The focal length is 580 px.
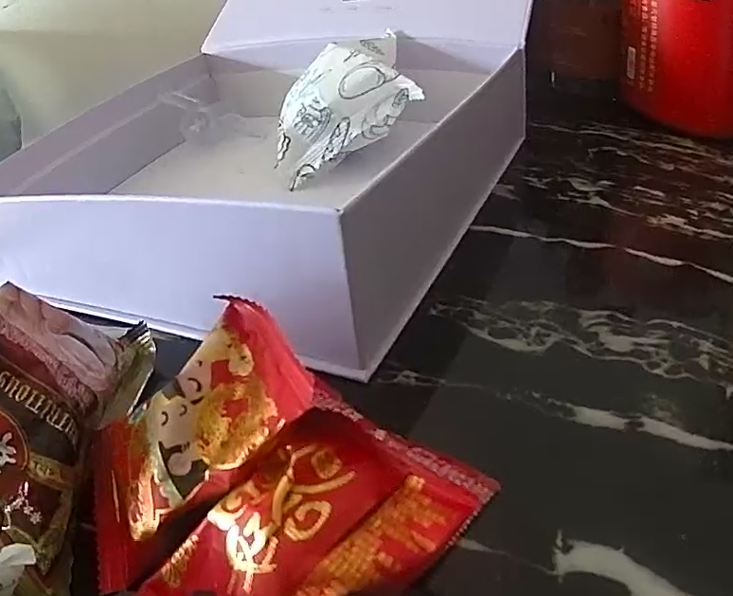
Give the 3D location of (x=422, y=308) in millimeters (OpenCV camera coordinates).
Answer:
(20, 3, 211)

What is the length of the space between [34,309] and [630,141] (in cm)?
34.2

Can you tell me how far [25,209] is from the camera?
8.16 inches

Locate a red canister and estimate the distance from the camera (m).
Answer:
(687, 27), 0.310 m

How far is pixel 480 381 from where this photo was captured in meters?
0.180

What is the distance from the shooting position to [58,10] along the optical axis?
2.218 feet

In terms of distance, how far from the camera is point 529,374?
0.180 m

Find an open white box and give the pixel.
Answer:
[402, 273]

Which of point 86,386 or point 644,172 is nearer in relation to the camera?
point 86,386

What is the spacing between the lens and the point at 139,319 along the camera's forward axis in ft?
0.720

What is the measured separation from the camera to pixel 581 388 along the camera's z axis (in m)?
0.175

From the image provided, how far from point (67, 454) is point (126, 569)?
0.118 ft

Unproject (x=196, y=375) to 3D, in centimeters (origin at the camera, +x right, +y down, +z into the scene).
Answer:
(-3.9, 1.7, 12.9)

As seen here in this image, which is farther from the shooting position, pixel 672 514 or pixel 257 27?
pixel 257 27

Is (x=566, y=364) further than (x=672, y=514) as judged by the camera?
Yes

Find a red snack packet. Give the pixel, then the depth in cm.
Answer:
[317, 548], 10.3 cm

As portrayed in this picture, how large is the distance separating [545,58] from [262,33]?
0.209 metres

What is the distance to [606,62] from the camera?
0.396 metres

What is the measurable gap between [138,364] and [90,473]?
0.052 meters

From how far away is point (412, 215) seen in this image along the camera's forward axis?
192mm
